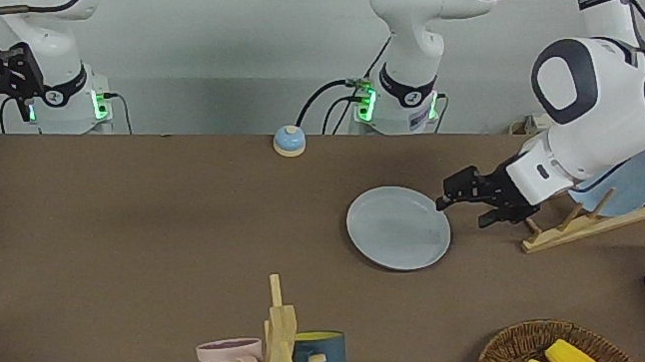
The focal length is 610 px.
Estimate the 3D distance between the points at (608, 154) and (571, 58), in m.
0.131
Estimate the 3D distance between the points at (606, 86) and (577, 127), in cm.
5.8
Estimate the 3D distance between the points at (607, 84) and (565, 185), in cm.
14.1
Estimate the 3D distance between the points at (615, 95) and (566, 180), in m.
0.127
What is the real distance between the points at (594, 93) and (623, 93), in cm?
3.2
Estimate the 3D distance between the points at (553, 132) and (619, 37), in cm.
16.6
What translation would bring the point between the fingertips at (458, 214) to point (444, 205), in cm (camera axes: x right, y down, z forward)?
-3.6, -1.3, -3.7
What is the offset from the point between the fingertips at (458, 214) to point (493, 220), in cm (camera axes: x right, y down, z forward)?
5.3, 1.1, -1.5
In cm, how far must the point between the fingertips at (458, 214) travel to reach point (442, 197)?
6.0
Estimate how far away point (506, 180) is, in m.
0.898
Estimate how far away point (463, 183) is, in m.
0.928
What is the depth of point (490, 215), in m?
1.020
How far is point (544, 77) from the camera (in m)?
0.812
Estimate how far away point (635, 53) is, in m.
0.818
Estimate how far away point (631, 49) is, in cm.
81.9
